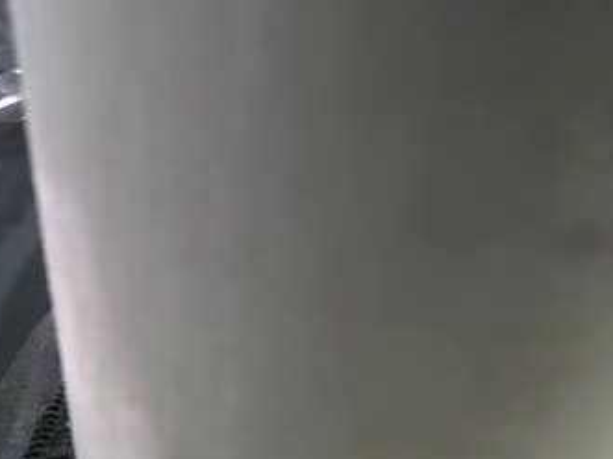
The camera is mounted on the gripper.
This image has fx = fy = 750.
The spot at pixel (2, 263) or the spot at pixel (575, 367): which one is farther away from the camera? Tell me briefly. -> It's the spot at pixel (2, 263).
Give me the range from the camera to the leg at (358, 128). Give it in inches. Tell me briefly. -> About 1.8 inches from the camera.
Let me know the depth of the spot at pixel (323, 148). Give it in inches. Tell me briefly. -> It's roughly 1.8 inches from the lens.
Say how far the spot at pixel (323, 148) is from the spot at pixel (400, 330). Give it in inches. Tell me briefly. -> Approximately 0.5 inches.
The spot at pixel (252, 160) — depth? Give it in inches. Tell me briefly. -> I'd say 1.9 inches.
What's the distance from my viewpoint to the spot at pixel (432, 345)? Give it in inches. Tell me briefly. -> Close to 2.1 inches.
